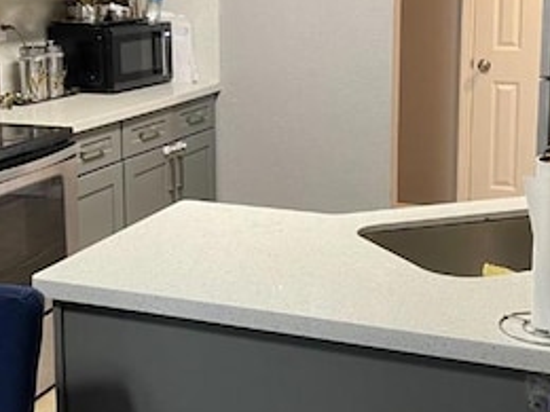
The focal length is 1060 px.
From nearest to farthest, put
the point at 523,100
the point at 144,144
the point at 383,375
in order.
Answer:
the point at 383,375 < the point at 144,144 < the point at 523,100

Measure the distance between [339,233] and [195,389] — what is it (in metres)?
0.47

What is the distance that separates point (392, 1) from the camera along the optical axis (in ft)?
14.9

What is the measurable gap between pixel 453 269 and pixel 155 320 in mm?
839

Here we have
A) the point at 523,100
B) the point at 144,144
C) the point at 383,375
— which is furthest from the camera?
the point at 523,100

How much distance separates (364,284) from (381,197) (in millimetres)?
2981

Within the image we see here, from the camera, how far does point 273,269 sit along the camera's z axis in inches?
73.7

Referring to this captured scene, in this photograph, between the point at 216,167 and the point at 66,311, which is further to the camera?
the point at 216,167

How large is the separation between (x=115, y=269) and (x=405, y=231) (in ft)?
2.26

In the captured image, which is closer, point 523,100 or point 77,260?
point 77,260

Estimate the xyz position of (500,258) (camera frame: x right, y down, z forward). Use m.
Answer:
(0.50, 0.12, 2.42)

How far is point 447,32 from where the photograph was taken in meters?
5.72

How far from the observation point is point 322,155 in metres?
4.82

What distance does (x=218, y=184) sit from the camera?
504 cm

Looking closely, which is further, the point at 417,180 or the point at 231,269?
the point at 417,180

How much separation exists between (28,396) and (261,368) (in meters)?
0.37

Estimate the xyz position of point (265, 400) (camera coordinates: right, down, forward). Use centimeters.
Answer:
(-2, 32, 175)

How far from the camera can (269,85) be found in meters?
4.82

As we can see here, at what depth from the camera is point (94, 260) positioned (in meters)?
1.91

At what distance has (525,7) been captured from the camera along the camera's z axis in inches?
218

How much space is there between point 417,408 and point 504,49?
4267 mm

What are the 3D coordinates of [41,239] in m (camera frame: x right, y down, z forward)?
(-0.79, 0.11, 3.54)

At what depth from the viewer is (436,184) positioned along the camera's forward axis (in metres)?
6.00
